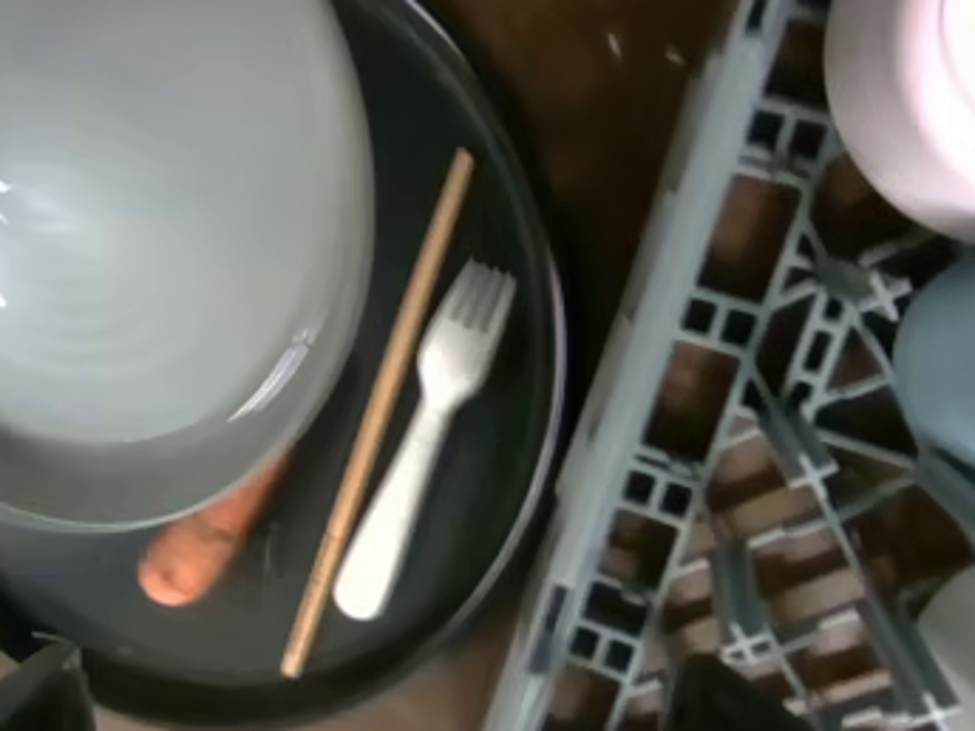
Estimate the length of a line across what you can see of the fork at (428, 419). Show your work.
Actual size ≈ 16.0 cm
Endpoints: (350, 617), (489, 269)
Size in pixels = √((489 - 350)² + (617 - 269)²) = 375 px
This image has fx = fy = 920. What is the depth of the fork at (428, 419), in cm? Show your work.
Depth = focal length × actual size / size in pixels = 920 × 16.0 / 375 = 39.3 cm
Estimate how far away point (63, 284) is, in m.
0.24
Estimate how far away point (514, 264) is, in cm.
35.6
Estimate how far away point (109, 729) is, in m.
0.46
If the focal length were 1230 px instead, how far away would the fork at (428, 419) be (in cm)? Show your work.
Depth = focal length × actual size / size in pixels = 1230 × 16.0 / 375 = 52.5 cm
